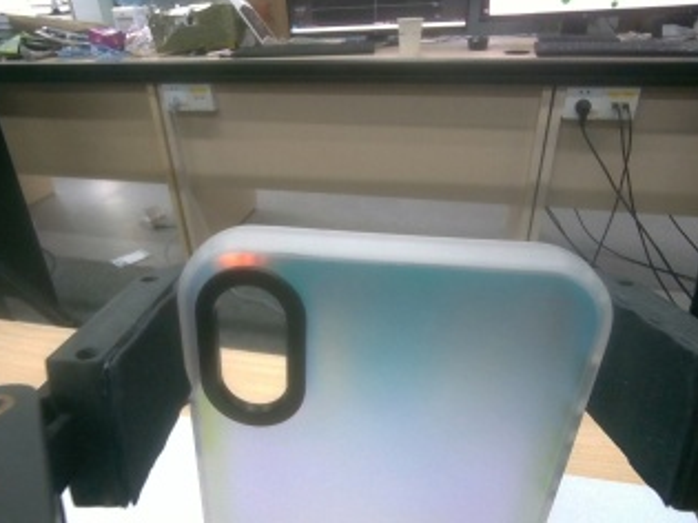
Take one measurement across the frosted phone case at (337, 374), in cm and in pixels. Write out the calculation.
True size ≈ 6.9 cm
Endpoints: (189, 374), (594, 374)
Apparent size = 594 - 189 = 405 px
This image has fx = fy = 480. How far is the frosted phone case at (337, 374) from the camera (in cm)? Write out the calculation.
Distance from the camera = focal length * true size / apparent size = 480 * 6.9 / 405 = 8.2 cm
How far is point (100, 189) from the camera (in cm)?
258.4
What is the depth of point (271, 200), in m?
2.387
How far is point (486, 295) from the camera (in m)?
0.075
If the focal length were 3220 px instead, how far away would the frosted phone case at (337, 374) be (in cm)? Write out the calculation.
Distance from the camera = focal length * true size / apparent size = 3220 * 6.9 / 405 = 54.9 cm
